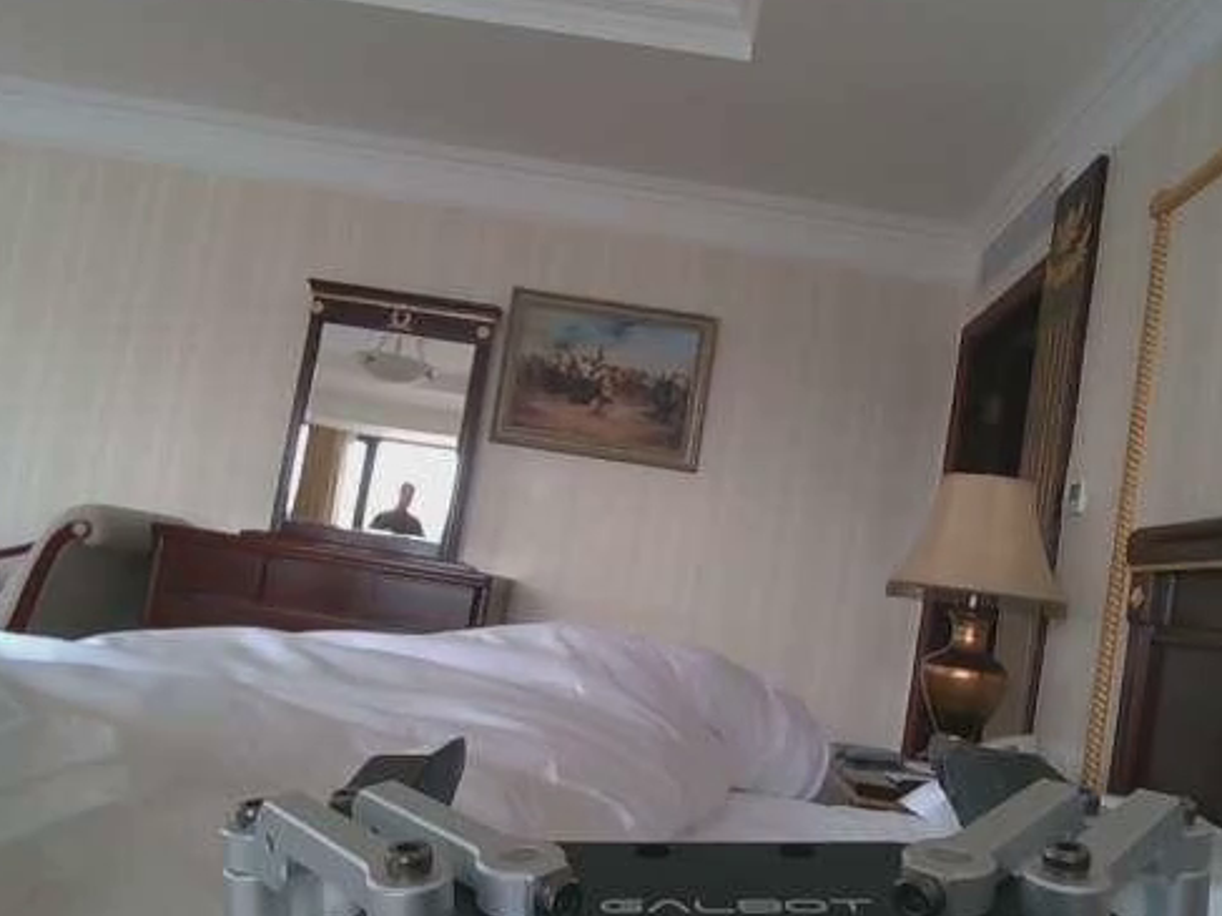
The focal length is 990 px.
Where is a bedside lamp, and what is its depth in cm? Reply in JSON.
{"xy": [979, 548], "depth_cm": 235.9}
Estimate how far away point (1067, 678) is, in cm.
235.2
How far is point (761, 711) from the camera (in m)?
1.575
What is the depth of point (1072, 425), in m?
2.591
